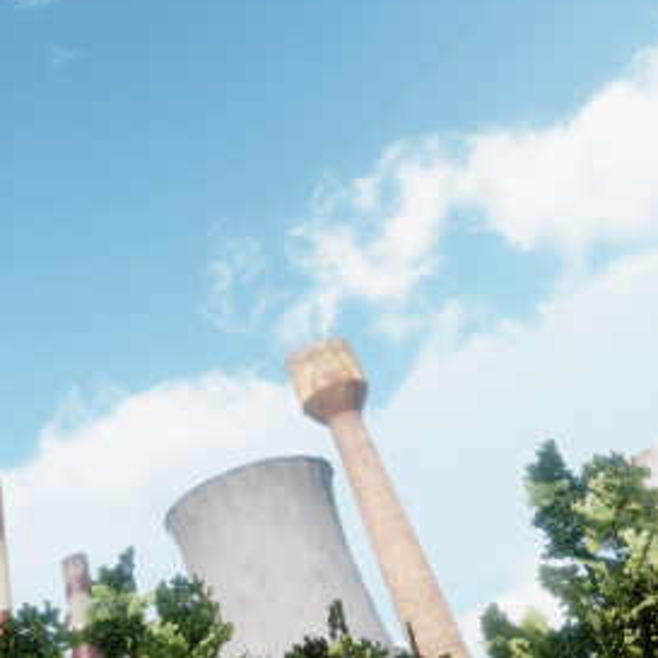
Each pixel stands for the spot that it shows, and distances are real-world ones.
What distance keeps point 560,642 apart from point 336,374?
5847 cm

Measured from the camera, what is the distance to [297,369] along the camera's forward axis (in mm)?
82841

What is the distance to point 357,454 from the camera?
7926 centimetres

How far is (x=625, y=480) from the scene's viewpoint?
81.5 feet

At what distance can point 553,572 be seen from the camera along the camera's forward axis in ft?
81.1

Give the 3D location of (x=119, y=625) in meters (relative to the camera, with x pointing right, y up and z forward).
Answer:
(-5.62, -7.31, 21.42)

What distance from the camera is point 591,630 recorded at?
75.1 feet

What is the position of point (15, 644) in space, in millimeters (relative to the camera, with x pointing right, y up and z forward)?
(-6508, -6168, 16665)

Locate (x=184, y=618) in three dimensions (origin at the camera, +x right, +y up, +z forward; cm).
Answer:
(-403, -723, 2198)

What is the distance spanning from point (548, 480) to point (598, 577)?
8.80ft

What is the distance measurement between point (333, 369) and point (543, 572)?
57.0 m

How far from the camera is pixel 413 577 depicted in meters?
73.8

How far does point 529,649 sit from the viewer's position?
28993 mm

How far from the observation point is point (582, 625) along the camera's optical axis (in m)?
23.0

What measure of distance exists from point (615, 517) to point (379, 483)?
55.3m

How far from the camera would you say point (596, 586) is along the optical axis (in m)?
23.9
